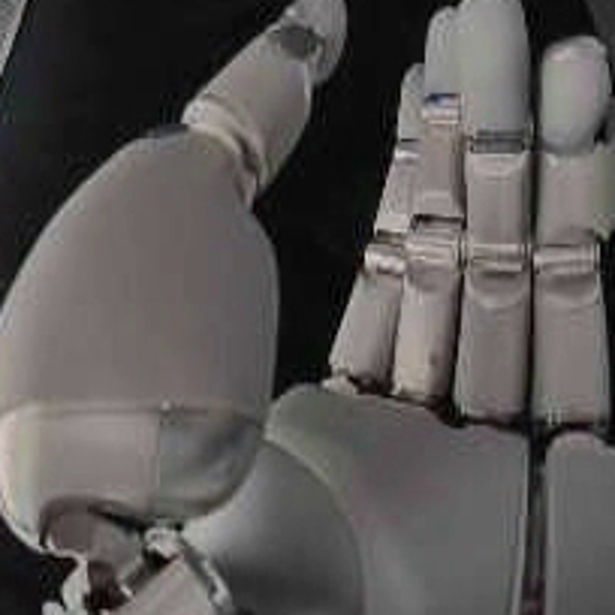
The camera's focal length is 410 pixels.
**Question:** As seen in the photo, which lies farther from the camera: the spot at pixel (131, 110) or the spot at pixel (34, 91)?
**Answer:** the spot at pixel (34, 91)

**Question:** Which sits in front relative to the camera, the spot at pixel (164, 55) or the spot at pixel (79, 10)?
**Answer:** the spot at pixel (164, 55)

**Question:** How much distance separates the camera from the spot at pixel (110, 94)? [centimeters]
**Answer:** 93.8 centimeters

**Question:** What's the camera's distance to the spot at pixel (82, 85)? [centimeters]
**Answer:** 99.3 centimeters

